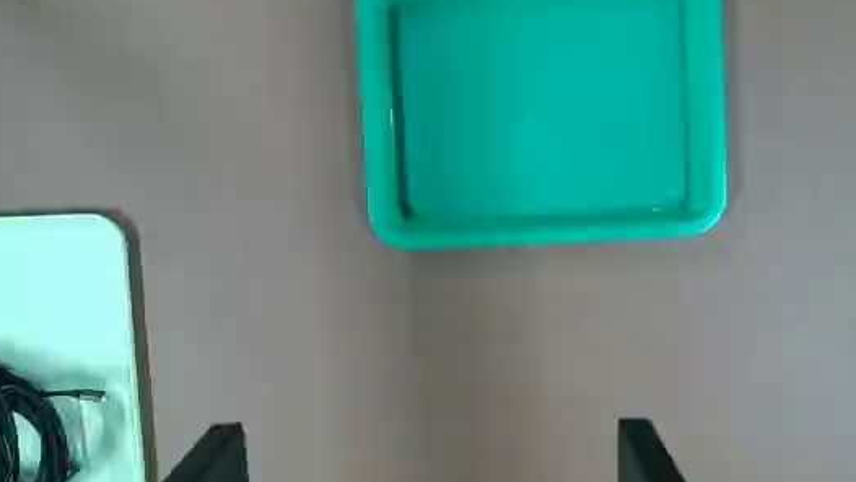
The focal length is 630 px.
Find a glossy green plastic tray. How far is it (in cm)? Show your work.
Pixel: (544, 90)
Opposite edges: (362, 107), (723, 90)
Size in pixels = √((723 - 362)² + (107 - 90)²) = 361 px
Actual size ≈ 33.6 cm
Distance = focal length × actual size / size in pixels = 630 × 33.6 / 361 = 58.6 cm
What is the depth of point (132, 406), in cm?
64.8
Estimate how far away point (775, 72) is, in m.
0.595
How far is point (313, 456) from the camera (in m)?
0.647
